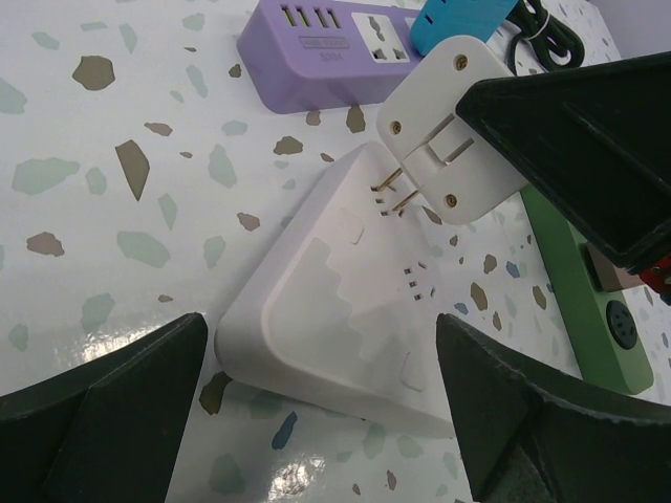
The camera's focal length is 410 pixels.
Q1. If the blue adapter were slid straight up to the top edge of the photo, would it still be in the right half?
a) no b) yes
A1. b)

Q2. If the robot clears objects from right to left in the image, which does it pick first, the white power strip located at (329, 327) or the blue adapter?
a) the blue adapter b) the white power strip
A2. a)

Q3. Looking through the back of a transparency of this image, is the plug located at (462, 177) on the left or right of the purple power strip located at (312, 55)?
a) left b) right
A3. a)

Q4. If a hand at the photo's centre retreats from the plug, does it go right or left?
a) left b) right
A4. a)

Q5. If you crop this photo a little at a time from the top edge, which of the plug or the blue adapter gets cut off first?
a) the plug b) the blue adapter
A5. b)

Q6. If a depth cutoff kept only the closer of the white power strip located at (329, 327) and the blue adapter, would the white power strip located at (329, 327) be cut out?
a) yes b) no
A6. b)

